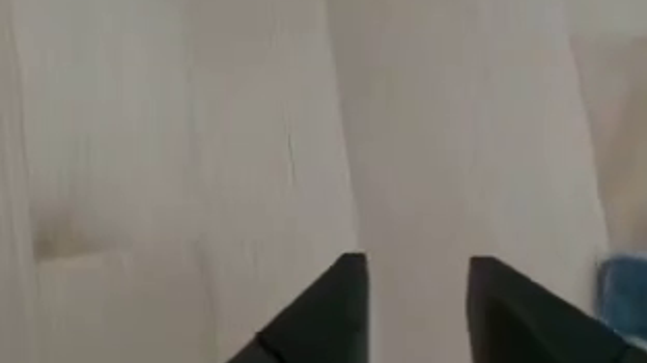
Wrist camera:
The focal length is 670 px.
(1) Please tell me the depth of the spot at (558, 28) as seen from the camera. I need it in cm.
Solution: 24.4 centimeters
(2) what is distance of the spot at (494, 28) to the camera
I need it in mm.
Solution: 237 millimeters
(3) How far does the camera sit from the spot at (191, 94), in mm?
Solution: 207 millimeters
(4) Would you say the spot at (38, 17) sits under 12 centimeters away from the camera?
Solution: No
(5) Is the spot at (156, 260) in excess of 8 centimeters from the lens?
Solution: Yes
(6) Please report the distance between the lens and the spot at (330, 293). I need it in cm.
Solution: 8.8 centimeters
